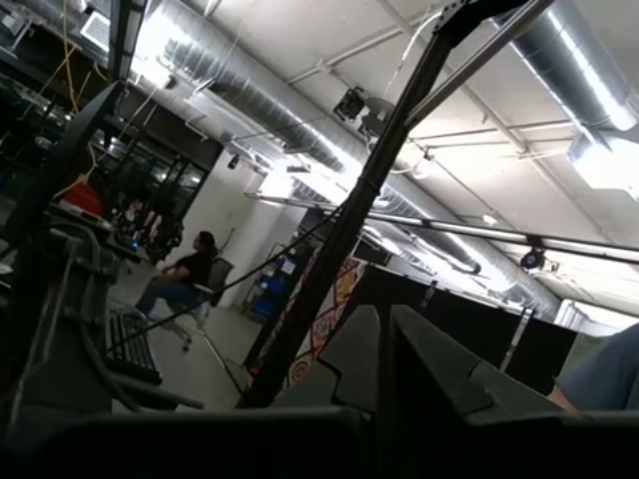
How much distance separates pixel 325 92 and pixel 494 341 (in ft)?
8.913

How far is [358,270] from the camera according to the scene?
3683mm

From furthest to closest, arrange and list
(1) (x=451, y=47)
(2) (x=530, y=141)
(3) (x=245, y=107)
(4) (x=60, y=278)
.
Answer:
(3) (x=245, y=107), (2) (x=530, y=141), (1) (x=451, y=47), (4) (x=60, y=278)

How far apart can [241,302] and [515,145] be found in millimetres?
3726

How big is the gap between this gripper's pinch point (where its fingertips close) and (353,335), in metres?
0.025

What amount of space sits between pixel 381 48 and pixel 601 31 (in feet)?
4.804

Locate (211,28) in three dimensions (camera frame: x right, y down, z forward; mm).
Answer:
(-959, -1875, 3894)

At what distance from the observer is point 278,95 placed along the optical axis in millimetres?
4200

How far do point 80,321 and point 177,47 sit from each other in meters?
4.161

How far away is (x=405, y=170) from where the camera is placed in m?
4.703

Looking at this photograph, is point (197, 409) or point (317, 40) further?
point (317, 40)

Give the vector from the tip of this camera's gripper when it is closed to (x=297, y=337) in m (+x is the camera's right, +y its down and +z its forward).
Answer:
(-0.050, 0.132, 0.566)

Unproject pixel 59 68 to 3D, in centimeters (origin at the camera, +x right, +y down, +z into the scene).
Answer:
(-285.0, -187.7, 488.6)

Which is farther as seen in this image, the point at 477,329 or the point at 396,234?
the point at 396,234

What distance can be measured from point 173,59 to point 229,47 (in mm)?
536

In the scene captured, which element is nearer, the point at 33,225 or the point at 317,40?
the point at 33,225

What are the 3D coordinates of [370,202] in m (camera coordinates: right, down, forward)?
(0.086, -0.061, 0.717)

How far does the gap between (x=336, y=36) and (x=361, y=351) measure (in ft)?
11.659

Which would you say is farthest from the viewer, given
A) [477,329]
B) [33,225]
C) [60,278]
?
[477,329]

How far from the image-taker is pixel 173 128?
5153 mm

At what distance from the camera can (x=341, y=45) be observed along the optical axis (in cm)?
333.8

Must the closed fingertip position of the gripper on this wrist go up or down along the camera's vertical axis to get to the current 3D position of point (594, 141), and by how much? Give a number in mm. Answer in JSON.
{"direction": "up", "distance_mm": 531}

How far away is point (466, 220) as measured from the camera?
5037 mm

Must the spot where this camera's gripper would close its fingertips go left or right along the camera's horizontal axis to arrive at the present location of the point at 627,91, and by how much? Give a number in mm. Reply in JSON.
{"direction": "right", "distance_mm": 1432}

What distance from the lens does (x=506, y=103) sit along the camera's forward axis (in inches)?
118.22

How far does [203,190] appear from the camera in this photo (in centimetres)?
513.0

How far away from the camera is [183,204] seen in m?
5.098
